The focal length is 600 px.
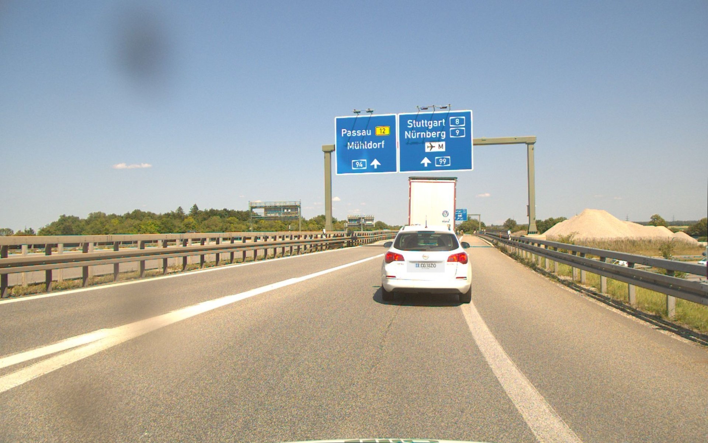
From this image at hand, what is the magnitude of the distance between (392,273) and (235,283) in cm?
594

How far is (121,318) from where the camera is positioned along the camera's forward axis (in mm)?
9314

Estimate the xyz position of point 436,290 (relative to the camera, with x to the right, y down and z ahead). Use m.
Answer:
(1.35, 1.21, 10.44)

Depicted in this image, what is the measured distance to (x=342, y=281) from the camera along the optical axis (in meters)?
16.1

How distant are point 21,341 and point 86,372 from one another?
6.69ft

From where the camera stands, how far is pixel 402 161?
42983 millimetres

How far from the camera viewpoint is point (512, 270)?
68.3ft

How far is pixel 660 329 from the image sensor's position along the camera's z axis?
941 centimetres

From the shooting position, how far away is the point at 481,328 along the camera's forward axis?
9.06 metres

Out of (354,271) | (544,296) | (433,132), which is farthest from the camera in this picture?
(433,132)

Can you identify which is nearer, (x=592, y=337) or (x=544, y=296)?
(x=592, y=337)

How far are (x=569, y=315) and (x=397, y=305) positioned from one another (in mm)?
3035

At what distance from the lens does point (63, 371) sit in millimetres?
5904

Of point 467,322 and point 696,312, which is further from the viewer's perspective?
point 696,312

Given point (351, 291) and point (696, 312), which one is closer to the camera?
point (696, 312)

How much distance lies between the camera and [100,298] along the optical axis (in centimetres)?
1196

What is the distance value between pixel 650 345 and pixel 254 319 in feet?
18.8

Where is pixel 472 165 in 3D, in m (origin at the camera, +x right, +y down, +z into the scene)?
(7.98, -3.51, 42.14)

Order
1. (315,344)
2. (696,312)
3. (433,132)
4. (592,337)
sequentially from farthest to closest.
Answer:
(433,132) > (696,312) > (592,337) > (315,344)

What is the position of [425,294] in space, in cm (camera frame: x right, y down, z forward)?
(116, 128, 1045)

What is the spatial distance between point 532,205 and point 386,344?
36.0 m

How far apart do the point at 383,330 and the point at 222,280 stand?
8335 mm

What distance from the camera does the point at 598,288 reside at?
1513 centimetres
